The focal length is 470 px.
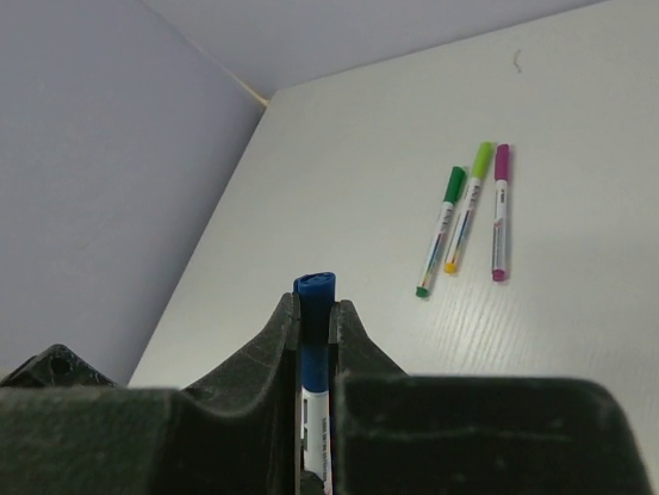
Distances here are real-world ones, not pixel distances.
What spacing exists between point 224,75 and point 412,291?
60.5 cm

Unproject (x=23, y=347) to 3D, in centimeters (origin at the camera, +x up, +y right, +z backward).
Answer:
(-14.3, -43.8, -67.5)

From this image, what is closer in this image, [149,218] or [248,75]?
[149,218]

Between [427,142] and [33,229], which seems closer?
[427,142]

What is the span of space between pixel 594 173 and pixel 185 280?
59.4cm

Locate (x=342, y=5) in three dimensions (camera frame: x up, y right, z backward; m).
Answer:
(0.313, 0.017, -0.606)

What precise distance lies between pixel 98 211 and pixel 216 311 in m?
0.259

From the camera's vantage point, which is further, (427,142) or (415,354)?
(427,142)

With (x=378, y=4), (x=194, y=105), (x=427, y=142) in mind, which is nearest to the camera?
(x=427, y=142)

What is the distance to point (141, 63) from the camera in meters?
0.757

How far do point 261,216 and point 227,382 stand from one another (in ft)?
2.036

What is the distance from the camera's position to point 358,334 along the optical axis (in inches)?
4.27

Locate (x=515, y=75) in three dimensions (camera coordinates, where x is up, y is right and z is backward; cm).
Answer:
(18.2, 19.7, -49.0)

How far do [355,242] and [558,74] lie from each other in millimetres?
268

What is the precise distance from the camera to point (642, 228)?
337mm

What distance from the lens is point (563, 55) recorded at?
46.1cm

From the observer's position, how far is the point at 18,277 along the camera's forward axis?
666mm

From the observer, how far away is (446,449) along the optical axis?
3.1 cm

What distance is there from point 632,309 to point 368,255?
25.8cm

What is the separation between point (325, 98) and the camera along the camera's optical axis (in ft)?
2.390

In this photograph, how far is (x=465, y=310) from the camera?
402mm

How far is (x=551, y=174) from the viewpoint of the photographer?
1.341ft

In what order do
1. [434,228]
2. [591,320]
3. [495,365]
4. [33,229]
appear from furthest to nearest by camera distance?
[33,229] > [434,228] > [495,365] > [591,320]
